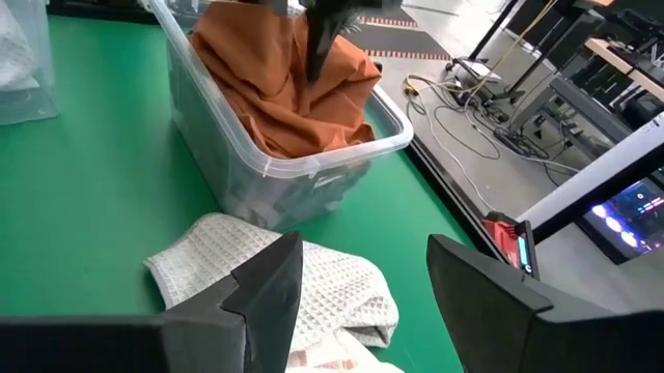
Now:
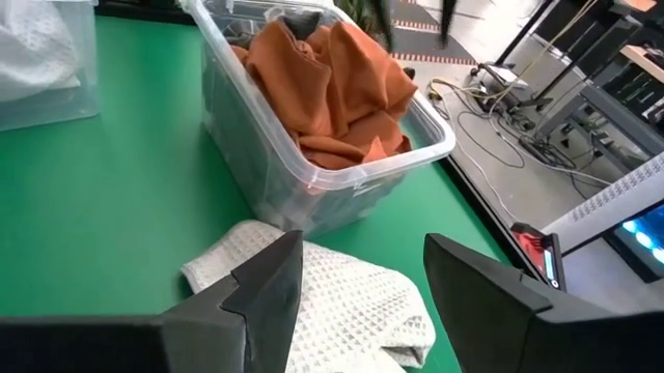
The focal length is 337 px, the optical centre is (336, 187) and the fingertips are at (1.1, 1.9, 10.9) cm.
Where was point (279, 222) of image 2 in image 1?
[244, 214]
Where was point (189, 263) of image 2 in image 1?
[153, 256]
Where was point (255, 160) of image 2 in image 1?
[219, 154]
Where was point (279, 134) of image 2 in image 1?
[232, 122]
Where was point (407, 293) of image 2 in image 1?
[369, 276]
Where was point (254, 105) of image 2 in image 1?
[209, 95]
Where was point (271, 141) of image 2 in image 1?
[225, 131]
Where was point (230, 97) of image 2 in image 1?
[193, 93]
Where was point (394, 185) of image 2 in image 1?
[359, 177]
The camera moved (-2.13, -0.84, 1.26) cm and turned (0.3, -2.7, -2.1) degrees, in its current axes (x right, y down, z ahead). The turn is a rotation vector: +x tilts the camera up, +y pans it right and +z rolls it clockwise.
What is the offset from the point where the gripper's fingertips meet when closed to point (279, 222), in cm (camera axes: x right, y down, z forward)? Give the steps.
Match in image 1: (244, 214)
Lens distortion: small
Corrected for the turn = (244, 214) rotated by (-0.3, 2.7, 2.1) degrees = (260, 212)
Shift in x = 260 - 279 = -19 px
Pixels from centre = 260 - 336 = -76 px
Depth = (focal length × move right - pixels from centre × move ahead) / shift = (337 × (-2.13) - (-76) × 1.26) / (-19) = (-717.81 - (-95.76)) / (-19) = -622.05 / (-19) = 32.7 cm
Right of the camera = (x - centre x) × depth / focal length = (279 - 336) × 32.7 / 337 = -5.5 cm
Down from the camera = (y - centre y) × depth / focal length = (222 - 187) × 32.7 / 337 = 3.4 cm
From the fingertips = (right, down, depth) - fingertips = (-5.5, 3.4, 32.7) - (1.1, 1.9, 10.9) = (-6.6, 1.5, 21.8) cm
Would the fingertips close on that exact spot? no
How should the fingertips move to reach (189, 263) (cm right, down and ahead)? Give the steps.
Match in image 1: (153, 256)
Lens distortion: small
Corrected for the turn = (153, 256) rotated by (-0.3, 2.7, 2.1) degrees = (171, 250)
Shift in x = 171 - 189 = -18 px
Pixels from centre = 171 - 336 = -165 px
Depth = (focal length × move right - pixels from centre × move ahead) / shift = (337 × (-2.13) - (-165) × 1.26) / (-18) = (-717.81 - (-207.9)) / (-18) = -509.91 / (-18) = 28.3 cm
Right of the camera ≈ -12.5 cm
Down from the camera ≈ 6.5 cm
From the fingertips = (right, down, depth) - fingertips = (-12.5, 6.5, 28.3) - (1.1, 1.9, 10.9) = (-13.6, 4.6, 17.4) cm
Would the fingertips close on that exact spot? no
